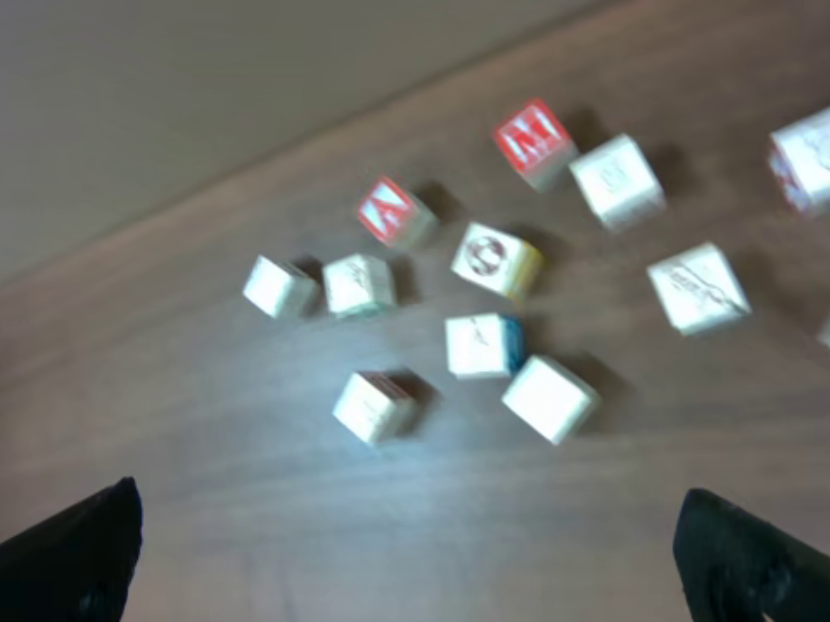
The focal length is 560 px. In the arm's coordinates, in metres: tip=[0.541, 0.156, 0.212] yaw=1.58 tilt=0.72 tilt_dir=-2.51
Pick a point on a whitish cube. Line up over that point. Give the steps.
Whitish cube: pixel (549, 398)
Where the gripper would land: (605, 431)
Gap right in the image: about -0.022 m
Gap up in the image: about 0.017 m
Image right, in the arm's axes = (cos(yaw), sin(yaw)) = (cos(1.58), sin(1.58)) = (-0.009, 1.000)
Image up, in the arm's axes = (-sin(yaw), cos(yaw)) = (-1.000, -0.009)
Move = gap right * image right + gap up * image up = -0.022 * (-0.009, 1.000) + 0.017 * (-1.000, -0.009) = (-0.017, -0.022) m
Goal = tip + move = (0.541, 0.156) + (-0.017, -0.022) = (0.524, 0.134) m
Distance to move = sqrt((-0.017)^2 + (-0.022)^2) = 0.028 m
Lined up before moving (within 0.02 m)? 0.028 >= 0.02, so no
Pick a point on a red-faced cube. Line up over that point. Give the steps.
Red-faced cube: pixel (538, 147)
Where the gripper would land: (605, 431)
Gap right in the image: about -0.023 m
Gap up in the image: about 0.145 m
Image right, in the arm's axes = (cos(yaw), sin(yaw)) = (cos(1.58), sin(1.58)) = (-0.009, 1.000)
Image up, in the arm's axes = (-sin(yaw), cos(yaw)) = (-1.000, -0.009)
Move = gap right * image right + gap up * image up = -0.023 * (-0.009, 1.000) + 0.145 * (-1.000, -0.009) = (-0.145, -0.024) m
Goal = tip + move = (0.541, 0.156) + (-0.145, -0.024) = (0.396, 0.132) m
Distance to move = sqrt((-0.145)^2 + (-0.024)^2) = 0.147 m
Lined up before moving (within 0.02 m)? 0.147 >= 0.02, so no
